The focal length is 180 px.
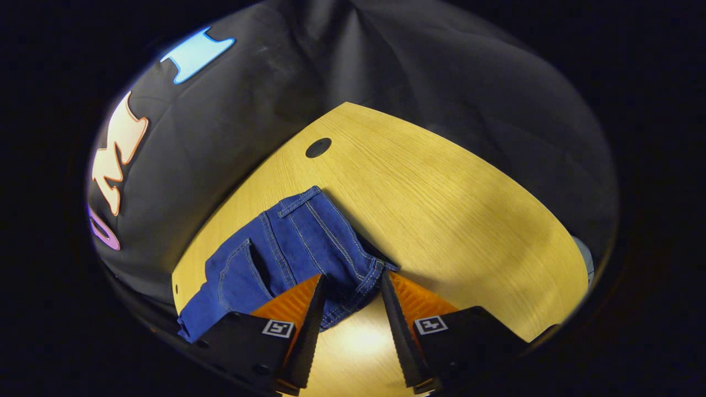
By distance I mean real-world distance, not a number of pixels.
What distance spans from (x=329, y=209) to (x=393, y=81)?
556 mm

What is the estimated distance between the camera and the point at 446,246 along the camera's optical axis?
13.4 centimetres

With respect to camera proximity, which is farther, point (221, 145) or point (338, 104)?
point (338, 104)

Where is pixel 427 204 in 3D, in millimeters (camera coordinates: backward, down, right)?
(-165, 1, 73)

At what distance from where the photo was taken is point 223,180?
1.278 feet

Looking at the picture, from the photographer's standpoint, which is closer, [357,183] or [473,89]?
[357,183]

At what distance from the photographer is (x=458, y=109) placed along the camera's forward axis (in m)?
0.42

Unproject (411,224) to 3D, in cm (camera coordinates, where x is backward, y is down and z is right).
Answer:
(-16.1, 2.2, 5.6)

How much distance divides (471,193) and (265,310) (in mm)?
196

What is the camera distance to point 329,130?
0.35 m

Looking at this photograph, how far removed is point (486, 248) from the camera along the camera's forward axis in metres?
0.11

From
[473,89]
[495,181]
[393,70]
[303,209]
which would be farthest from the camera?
[393,70]

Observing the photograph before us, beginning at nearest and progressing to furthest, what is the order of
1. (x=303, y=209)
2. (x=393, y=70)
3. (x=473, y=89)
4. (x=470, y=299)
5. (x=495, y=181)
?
(x=470, y=299)
(x=495, y=181)
(x=303, y=209)
(x=473, y=89)
(x=393, y=70)

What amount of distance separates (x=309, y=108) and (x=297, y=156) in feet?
0.63

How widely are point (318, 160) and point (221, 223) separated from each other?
312 mm

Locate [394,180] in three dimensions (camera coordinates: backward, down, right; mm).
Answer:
(-201, -30, 49)

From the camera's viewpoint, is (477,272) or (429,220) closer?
(477,272)

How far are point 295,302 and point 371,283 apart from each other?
6.4 cm

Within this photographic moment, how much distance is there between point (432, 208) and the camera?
0.526 feet

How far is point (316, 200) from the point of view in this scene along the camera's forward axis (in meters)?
0.20

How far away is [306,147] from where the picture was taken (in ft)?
1.15

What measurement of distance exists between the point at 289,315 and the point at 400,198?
157 mm

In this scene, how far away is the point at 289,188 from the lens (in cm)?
29.0
